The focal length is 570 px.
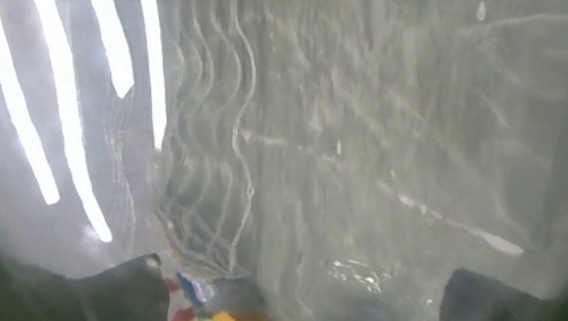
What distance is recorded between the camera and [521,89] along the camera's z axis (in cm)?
23.6

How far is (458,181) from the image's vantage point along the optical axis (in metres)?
0.250

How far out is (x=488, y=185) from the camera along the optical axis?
245 mm

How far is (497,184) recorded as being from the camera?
0.243 metres

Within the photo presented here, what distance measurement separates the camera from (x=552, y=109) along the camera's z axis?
23.0 centimetres

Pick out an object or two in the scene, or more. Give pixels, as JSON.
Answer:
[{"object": "clear glass wine bottle", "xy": [297, 126]}]

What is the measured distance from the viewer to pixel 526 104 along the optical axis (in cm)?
23.5

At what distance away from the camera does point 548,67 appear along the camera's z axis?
0.230 m
